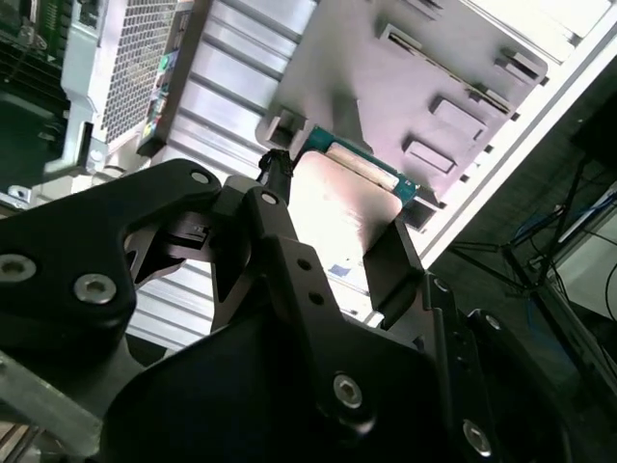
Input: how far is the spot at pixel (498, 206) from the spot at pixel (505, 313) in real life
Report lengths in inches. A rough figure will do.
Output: 21 inches
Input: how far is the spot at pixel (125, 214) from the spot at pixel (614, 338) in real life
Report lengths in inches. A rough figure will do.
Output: 82 inches
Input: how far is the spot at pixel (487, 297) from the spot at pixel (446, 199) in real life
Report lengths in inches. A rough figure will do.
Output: 52 inches
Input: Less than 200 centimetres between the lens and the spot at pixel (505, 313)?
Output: yes
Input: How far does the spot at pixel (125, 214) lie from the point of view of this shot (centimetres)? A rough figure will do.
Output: 8 centimetres
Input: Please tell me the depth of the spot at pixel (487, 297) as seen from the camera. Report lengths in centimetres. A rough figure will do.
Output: 159 centimetres
